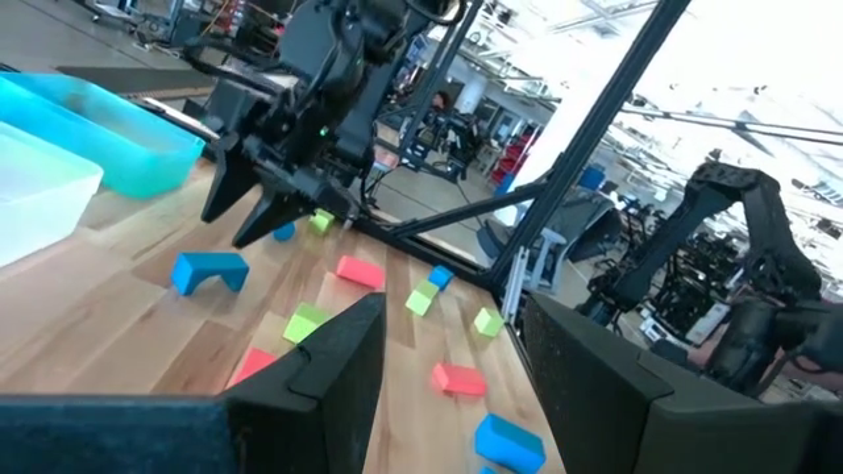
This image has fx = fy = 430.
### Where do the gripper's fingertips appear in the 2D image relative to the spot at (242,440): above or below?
above

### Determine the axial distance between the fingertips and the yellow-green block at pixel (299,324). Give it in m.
0.266 m

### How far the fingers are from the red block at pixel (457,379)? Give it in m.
0.402 m

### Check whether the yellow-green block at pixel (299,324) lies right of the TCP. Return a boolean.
false

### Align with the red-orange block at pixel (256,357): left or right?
left

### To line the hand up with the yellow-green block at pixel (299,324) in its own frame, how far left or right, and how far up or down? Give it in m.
0.133 m left and 0.163 m down

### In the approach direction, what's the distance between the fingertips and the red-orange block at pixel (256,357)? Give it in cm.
18.6 cm

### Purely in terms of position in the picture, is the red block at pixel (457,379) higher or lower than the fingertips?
lower

